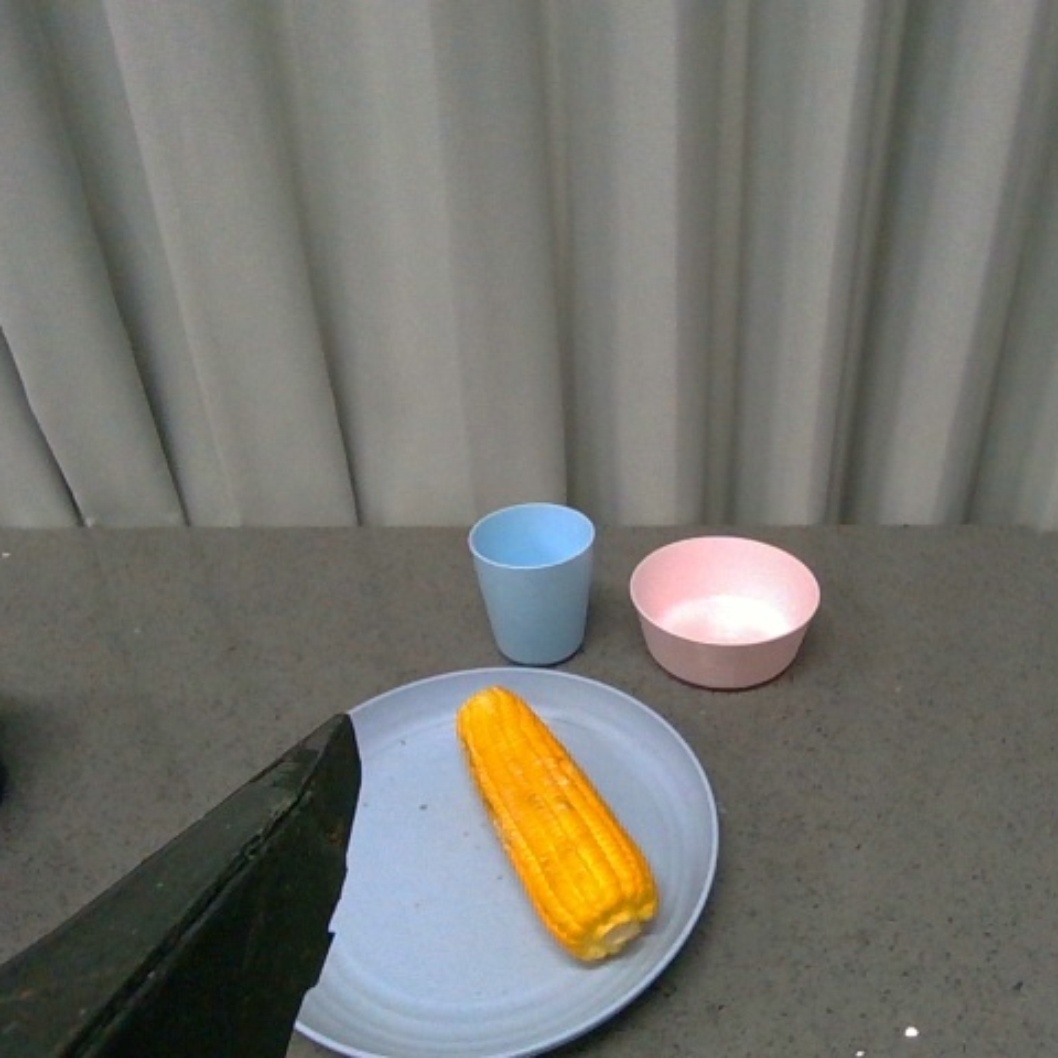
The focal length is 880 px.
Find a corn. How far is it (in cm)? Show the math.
Location: (587, 876)
Endpoints: (506, 850), (596, 790)
Span in the image = √((596 − 506)² + (850 − 790)²) = 108 px
Actual span ≈ 4.8 cm
Distance from the camera = focal length × actual span / span in the image = 880 × 4.8 / 108 = 39.1 cm
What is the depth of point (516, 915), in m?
0.397
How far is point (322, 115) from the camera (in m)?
0.574
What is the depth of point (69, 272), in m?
0.605
